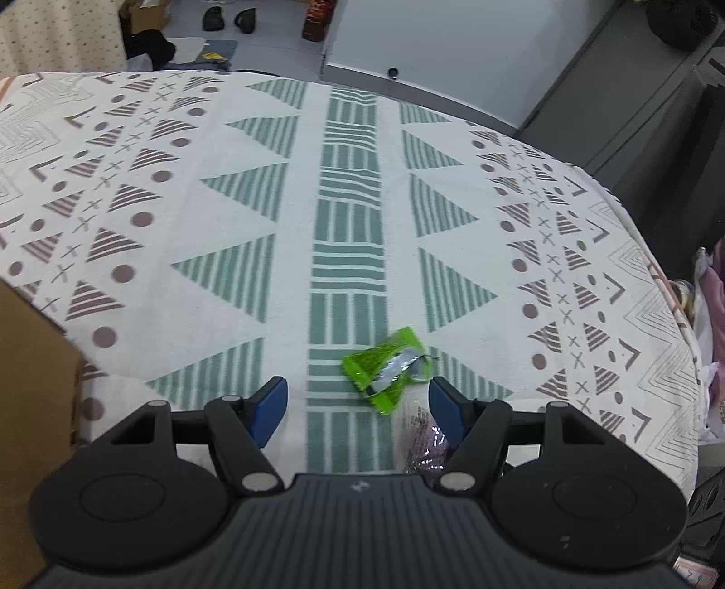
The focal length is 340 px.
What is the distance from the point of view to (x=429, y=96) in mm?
1180

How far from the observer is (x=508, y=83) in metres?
1.093

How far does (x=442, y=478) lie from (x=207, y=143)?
310 millimetres

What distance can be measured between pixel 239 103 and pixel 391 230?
214 mm

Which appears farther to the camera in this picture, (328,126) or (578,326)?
(328,126)

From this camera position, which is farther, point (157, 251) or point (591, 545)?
point (157, 251)

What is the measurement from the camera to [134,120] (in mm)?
255

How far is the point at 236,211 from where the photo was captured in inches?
9.40

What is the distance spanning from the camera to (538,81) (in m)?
1.053

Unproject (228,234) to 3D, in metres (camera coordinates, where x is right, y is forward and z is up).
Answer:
(-0.094, 0.229, 0.050)

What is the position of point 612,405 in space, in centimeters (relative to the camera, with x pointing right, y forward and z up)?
(25.7, 25.7, -10.4)

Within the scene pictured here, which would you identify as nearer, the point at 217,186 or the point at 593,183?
the point at 217,186

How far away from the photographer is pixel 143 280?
0.632 ft

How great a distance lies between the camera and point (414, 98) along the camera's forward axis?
3.917 feet

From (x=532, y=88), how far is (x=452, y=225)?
1338mm

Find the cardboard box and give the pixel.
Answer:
(32, 408)

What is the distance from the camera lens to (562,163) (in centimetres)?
42.5

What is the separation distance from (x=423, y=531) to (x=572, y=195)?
48.1 centimetres
